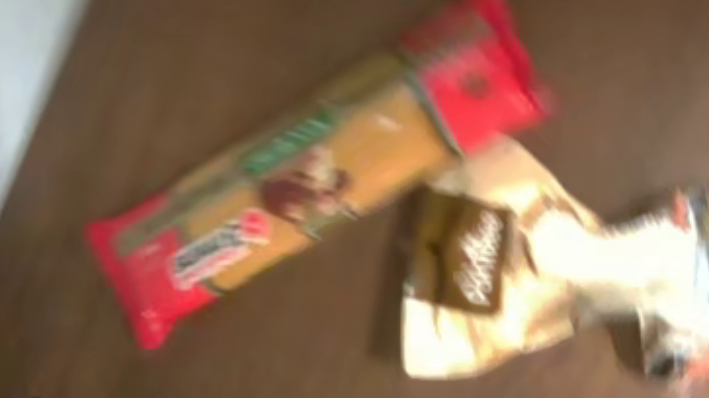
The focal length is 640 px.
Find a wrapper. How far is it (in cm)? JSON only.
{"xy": [430, 96], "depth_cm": 37.8}
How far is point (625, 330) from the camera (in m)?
0.382
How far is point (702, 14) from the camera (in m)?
0.377
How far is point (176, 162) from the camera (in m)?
0.453
